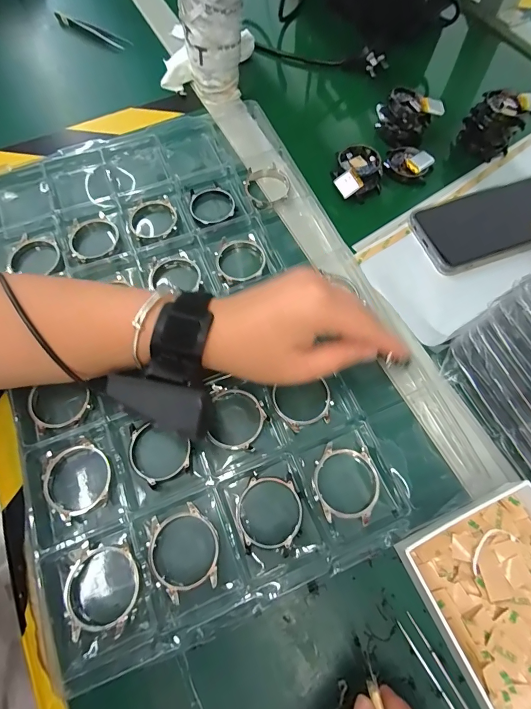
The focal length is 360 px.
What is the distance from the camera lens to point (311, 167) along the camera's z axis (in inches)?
27.58

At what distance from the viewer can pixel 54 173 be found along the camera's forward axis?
1.236ft

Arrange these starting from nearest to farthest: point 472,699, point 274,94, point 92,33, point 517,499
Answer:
1. point 472,699
2. point 517,499
3. point 92,33
4. point 274,94

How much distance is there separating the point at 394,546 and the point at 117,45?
25.53 inches

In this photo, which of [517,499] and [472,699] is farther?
[517,499]

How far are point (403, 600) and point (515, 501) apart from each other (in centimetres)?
10.6

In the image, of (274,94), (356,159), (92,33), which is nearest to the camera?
(356,159)

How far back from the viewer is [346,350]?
0.758 feet

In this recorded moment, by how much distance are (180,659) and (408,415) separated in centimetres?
22.7

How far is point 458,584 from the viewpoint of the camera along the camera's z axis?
9.15 inches

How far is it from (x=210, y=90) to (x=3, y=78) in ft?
0.96

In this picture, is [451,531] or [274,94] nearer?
[451,531]

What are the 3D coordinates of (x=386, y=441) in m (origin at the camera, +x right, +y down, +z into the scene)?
(0.093, 0.067, 0.276)

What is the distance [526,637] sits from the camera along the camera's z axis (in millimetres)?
220

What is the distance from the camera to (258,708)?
216 mm

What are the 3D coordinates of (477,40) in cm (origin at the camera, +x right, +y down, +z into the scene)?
(32.2, -47.6, 54.6)

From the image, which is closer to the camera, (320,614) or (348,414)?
(320,614)

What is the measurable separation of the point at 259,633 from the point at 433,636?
110 millimetres

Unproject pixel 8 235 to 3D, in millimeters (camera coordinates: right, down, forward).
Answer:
(-246, -114, 345)

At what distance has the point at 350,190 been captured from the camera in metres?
0.36

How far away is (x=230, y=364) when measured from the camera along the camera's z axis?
0.750 ft

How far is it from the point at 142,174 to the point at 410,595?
0.45 metres

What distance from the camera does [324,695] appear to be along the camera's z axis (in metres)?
0.22
